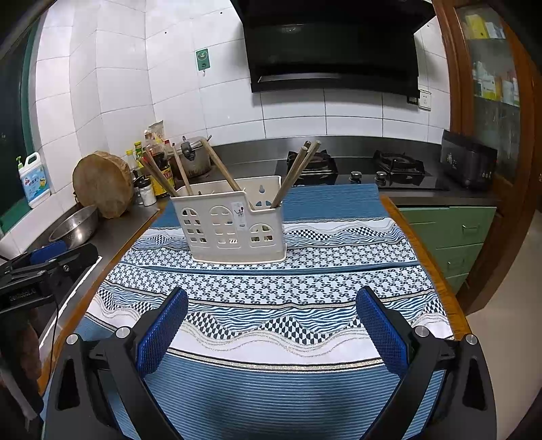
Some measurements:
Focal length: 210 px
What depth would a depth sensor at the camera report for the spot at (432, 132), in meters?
0.866

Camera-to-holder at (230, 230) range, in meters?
0.349

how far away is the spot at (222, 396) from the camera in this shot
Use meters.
0.187

